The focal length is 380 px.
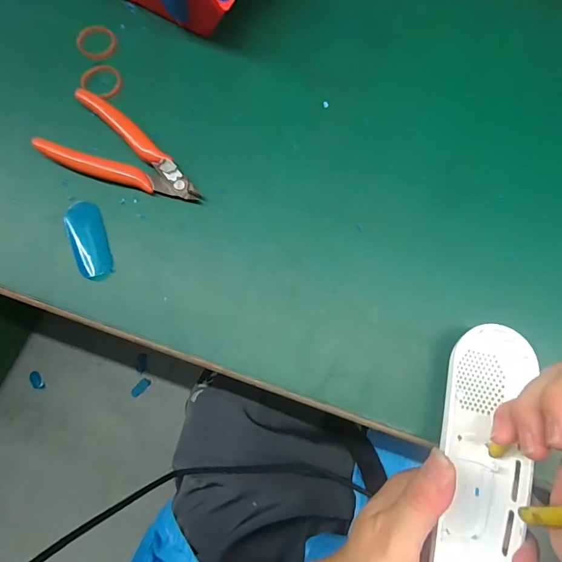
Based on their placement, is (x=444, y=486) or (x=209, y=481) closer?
(x=444, y=486)

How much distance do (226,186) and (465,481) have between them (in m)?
0.25

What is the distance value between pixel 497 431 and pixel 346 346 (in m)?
0.10

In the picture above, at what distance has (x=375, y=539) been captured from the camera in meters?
0.21

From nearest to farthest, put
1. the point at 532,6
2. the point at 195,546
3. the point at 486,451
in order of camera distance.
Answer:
the point at 486,451, the point at 532,6, the point at 195,546

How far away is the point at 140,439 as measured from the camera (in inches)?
38.03

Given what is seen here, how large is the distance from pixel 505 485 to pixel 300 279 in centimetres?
17.7

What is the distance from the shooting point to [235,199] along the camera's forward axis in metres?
0.27

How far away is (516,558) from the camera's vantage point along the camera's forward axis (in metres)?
0.21

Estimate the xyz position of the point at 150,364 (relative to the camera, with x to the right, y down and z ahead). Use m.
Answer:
(-0.352, 0.224, 1.015)

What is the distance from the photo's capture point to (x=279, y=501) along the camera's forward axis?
0.39 m

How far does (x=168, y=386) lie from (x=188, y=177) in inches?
33.52

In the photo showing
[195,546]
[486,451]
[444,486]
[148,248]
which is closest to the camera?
[444,486]

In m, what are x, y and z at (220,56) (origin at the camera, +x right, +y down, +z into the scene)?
(-0.047, -0.176, 0.295)

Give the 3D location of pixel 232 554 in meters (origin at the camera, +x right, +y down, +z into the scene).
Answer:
(-0.046, 0.261, 0.359)

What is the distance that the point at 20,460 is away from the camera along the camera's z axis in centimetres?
98.7

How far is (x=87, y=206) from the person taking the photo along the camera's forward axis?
271 millimetres

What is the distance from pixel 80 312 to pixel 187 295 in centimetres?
7.4

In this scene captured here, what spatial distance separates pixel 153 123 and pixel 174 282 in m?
0.12

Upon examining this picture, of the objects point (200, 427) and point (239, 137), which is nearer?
point (239, 137)

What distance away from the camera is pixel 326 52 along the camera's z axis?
0.948 ft

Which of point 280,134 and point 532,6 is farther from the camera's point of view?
point 532,6

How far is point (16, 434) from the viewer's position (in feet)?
3.26
